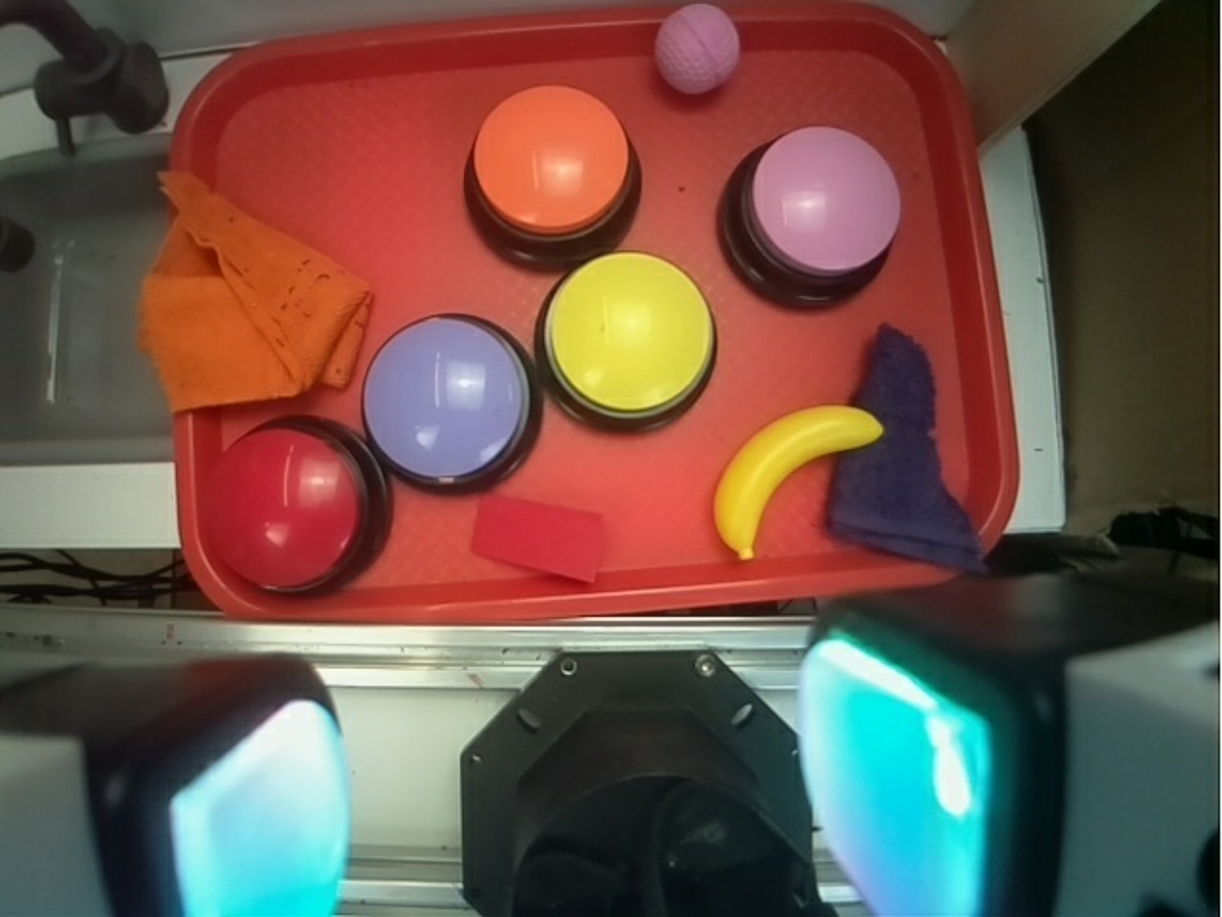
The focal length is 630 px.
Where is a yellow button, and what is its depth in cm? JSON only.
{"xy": [631, 331], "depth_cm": 28.0}
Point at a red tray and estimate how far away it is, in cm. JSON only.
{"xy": [380, 163], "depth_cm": 32.4}
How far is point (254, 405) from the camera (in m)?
0.31
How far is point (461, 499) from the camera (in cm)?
31.3
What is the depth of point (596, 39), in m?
0.32
